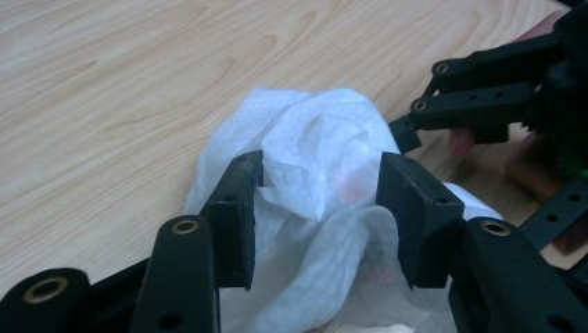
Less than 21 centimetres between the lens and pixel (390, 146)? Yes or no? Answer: Yes.
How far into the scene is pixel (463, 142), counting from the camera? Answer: 16.2 centimetres.
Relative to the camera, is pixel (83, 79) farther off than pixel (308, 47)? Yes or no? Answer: No.
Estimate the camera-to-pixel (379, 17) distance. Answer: 26.8 centimetres.
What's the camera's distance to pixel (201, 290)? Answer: 5.3 centimetres.
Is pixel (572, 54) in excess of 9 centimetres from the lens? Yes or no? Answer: Yes.
